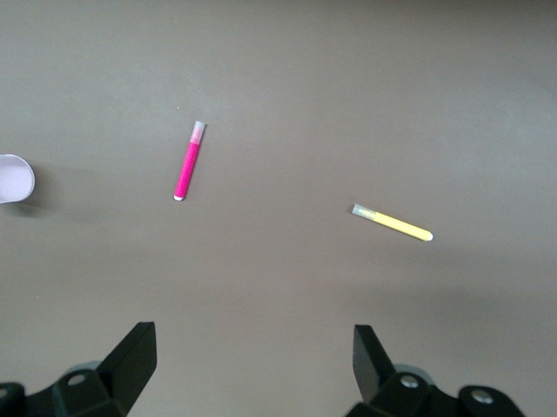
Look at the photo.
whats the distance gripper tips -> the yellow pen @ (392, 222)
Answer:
My estimate: 421 mm.
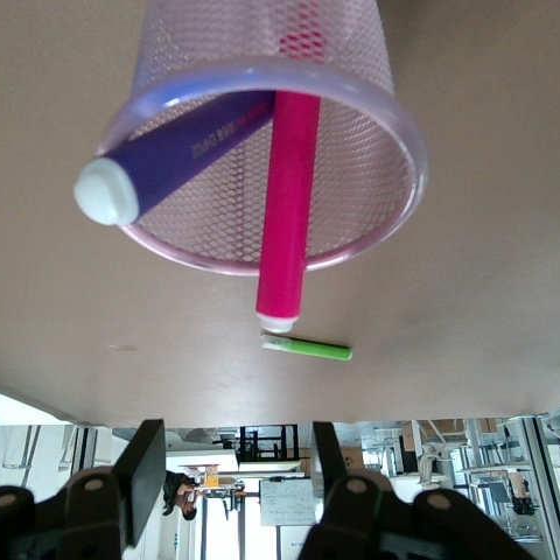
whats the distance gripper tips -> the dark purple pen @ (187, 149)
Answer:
My estimate: 107 mm.
